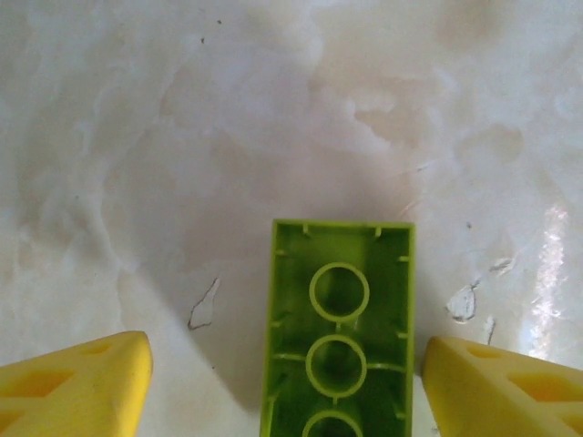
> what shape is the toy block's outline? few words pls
Rectangular, longer than it is wide
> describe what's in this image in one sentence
A green toy building brick lies with its hollow underside facing the camera on a glossy marbled surface, between two yellow gripper fingers.
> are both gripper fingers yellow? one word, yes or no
Yes
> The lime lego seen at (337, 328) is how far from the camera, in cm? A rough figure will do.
about 8 cm
